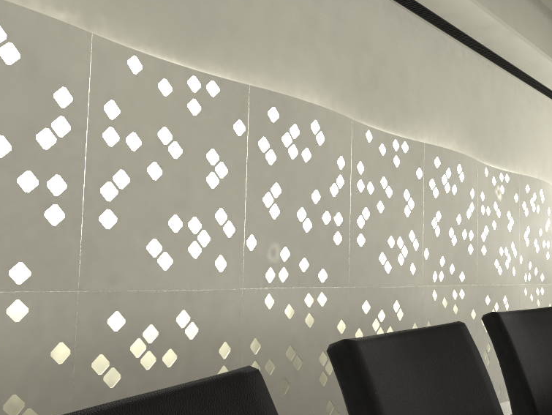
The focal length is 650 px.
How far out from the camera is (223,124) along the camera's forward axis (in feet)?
6.55

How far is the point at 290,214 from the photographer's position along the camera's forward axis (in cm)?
224

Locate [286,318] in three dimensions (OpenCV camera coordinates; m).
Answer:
(0.04, 0.38, 2.22)

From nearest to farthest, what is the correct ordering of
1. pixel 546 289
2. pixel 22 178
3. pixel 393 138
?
1. pixel 22 178
2. pixel 393 138
3. pixel 546 289

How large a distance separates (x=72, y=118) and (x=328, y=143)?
1071mm

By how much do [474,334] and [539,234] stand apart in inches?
51.5

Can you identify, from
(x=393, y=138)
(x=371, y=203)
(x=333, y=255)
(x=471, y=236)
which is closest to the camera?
(x=333, y=255)

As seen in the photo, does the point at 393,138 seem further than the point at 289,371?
Yes

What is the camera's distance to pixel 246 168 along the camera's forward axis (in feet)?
6.76

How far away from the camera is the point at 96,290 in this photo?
5.28 feet

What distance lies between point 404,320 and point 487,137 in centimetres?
143

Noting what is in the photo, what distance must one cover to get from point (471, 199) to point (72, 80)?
7.73 ft

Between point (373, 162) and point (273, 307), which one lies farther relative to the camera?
point (373, 162)

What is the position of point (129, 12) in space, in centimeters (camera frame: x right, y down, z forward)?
(-41, -55, 180)

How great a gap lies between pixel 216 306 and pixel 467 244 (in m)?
1.82

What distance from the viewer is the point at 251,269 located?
2073 mm

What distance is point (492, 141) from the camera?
3764 millimetres

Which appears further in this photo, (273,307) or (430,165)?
(430,165)

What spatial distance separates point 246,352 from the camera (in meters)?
2.04

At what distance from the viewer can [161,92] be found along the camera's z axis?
6.17 ft

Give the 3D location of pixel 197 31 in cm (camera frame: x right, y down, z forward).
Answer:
(-24, -55, 200)

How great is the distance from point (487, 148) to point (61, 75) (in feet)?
9.03

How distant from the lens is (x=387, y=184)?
9.01ft
